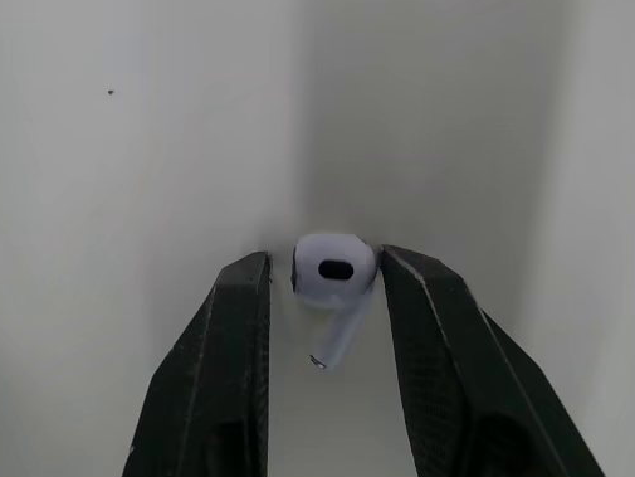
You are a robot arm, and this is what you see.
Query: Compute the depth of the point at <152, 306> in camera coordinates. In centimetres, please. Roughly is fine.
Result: 10 cm.
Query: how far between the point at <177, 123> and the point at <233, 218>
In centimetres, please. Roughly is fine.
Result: 2 cm.
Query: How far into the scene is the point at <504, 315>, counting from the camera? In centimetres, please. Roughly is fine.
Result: 11 cm.
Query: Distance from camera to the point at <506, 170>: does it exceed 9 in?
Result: No.
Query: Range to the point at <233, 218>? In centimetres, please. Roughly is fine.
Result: 10 cm.
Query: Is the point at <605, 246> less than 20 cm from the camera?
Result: Yes.
